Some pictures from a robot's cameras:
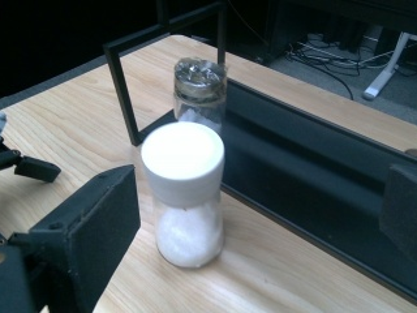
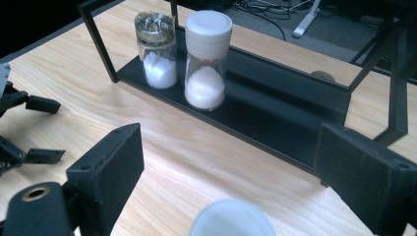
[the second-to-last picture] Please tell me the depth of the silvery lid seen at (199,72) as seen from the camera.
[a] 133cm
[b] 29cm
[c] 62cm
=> b
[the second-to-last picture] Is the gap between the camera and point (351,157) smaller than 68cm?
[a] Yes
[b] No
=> a
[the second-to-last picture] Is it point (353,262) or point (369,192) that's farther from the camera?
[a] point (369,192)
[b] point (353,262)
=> a
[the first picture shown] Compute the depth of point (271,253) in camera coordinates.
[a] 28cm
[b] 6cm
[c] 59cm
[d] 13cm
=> a
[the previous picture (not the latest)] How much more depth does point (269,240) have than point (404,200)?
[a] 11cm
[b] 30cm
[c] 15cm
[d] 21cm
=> d
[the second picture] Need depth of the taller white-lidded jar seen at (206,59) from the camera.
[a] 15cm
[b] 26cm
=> b
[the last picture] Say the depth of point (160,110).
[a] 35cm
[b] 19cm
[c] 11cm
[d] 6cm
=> a
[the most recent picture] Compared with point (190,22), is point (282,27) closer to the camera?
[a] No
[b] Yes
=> a
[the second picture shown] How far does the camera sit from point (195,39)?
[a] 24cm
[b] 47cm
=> a
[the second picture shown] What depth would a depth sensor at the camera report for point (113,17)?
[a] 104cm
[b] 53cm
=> b
